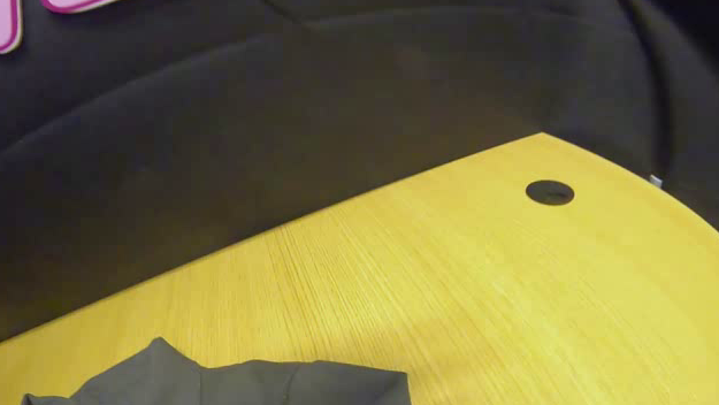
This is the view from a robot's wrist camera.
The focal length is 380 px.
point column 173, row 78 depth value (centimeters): 26.2
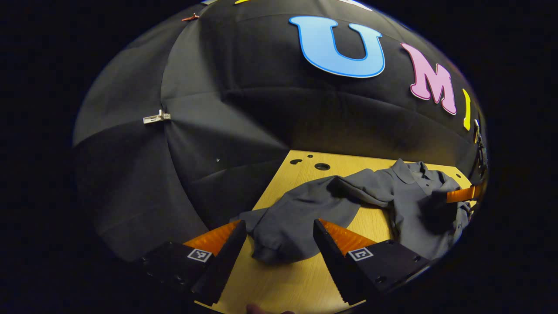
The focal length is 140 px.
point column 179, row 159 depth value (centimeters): 43.1
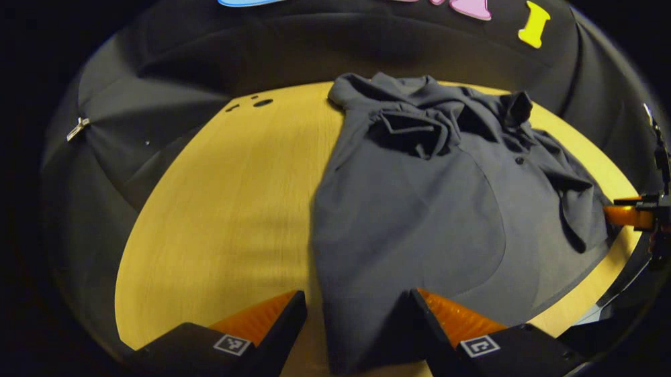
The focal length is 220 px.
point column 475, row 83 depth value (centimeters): 51.5
